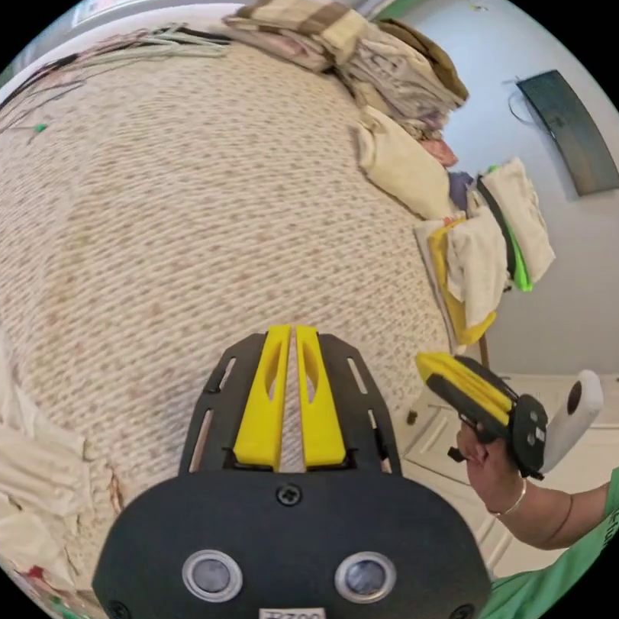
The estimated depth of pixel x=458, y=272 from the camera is 41.6 cm.
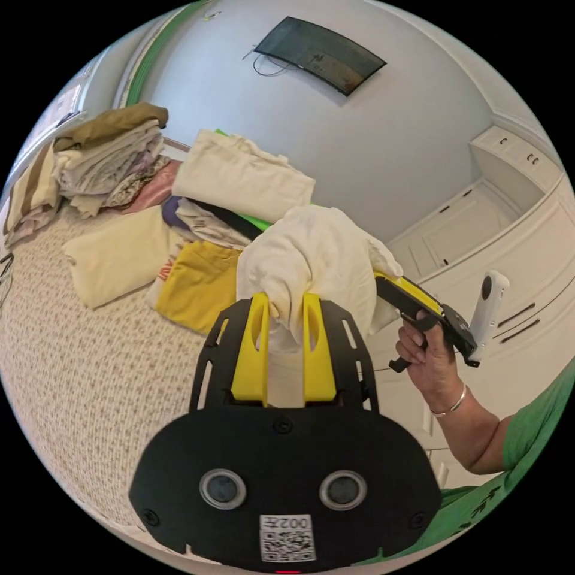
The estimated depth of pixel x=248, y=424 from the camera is 4.5 cm.
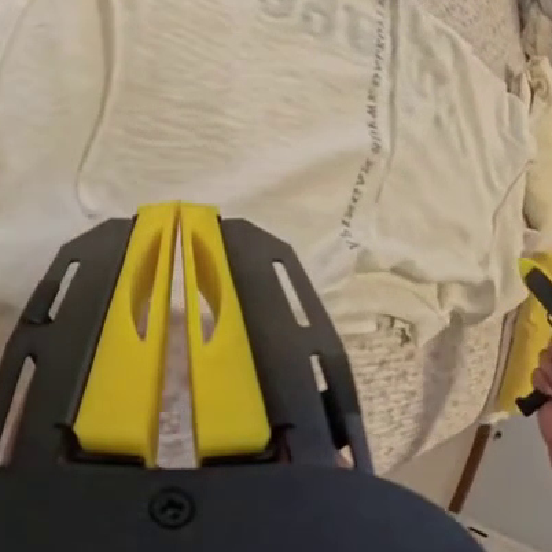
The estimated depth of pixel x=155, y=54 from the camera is 17.6 cm.
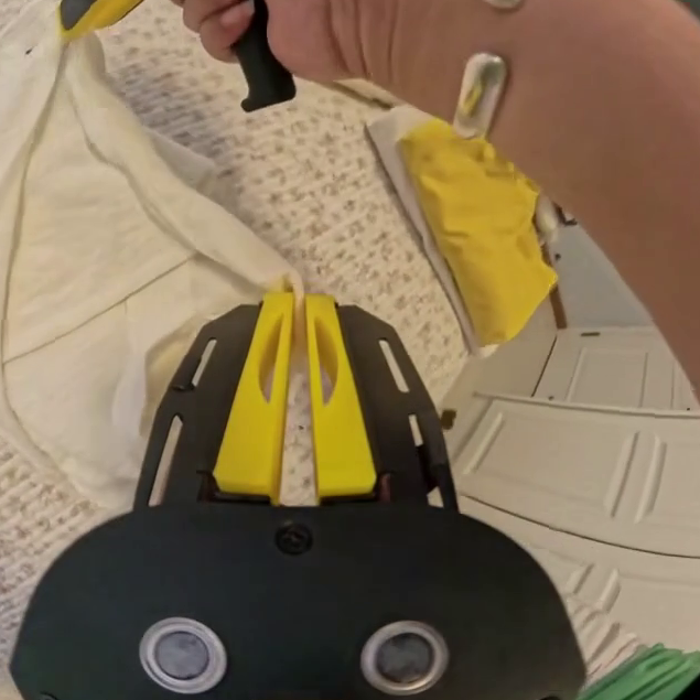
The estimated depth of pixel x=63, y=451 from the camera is 16.9 cm.
